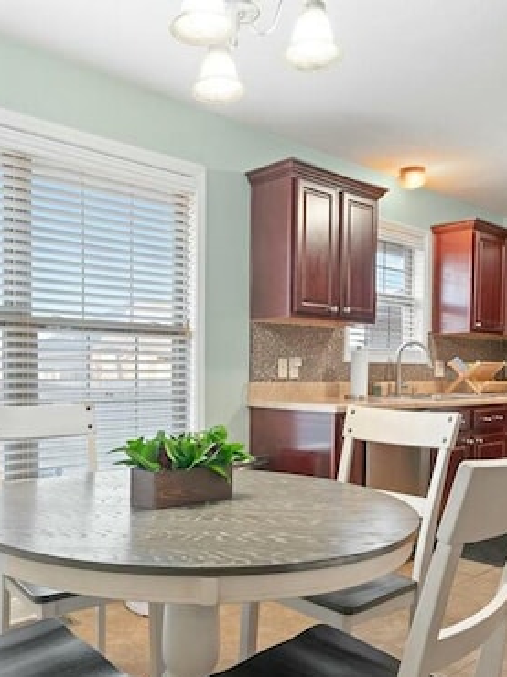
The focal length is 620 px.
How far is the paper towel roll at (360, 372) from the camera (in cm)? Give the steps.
Edges: (360, 346), (359, 399)
Physical span ≈ 34.0 cm
Span in the image = √((360 - 359)² + (399 - 346)²) = 53 px
Depth = focal length · physical span / span in the image = 620 · 34.0 / 53 = 397.7 cm
